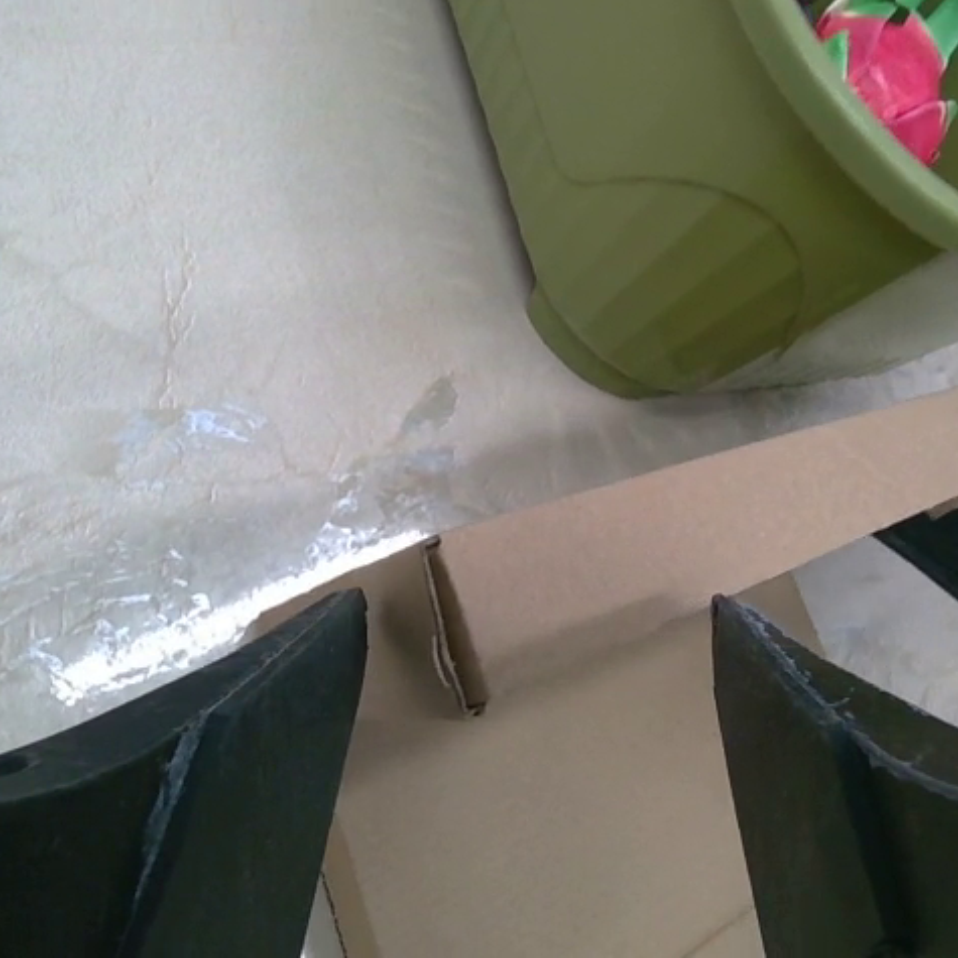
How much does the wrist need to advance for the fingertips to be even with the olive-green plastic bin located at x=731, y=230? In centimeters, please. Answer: 13.6 cm
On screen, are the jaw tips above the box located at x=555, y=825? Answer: yes
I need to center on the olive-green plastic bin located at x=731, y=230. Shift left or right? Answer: right
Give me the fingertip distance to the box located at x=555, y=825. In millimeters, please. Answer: 155 mm
